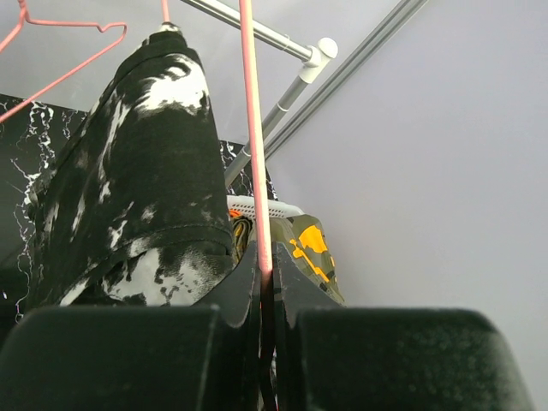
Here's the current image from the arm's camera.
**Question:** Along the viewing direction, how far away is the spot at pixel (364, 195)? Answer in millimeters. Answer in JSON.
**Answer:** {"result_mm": 825}

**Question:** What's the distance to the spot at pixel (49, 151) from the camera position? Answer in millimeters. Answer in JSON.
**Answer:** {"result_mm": 649}

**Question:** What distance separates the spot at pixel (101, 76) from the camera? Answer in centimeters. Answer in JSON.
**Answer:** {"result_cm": 68.6}

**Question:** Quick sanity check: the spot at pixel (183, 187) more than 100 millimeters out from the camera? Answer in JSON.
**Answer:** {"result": true}

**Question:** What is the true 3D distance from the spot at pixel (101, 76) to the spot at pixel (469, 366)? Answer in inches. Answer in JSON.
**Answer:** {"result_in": 31.9}

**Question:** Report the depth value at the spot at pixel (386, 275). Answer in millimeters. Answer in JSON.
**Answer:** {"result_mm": 768}

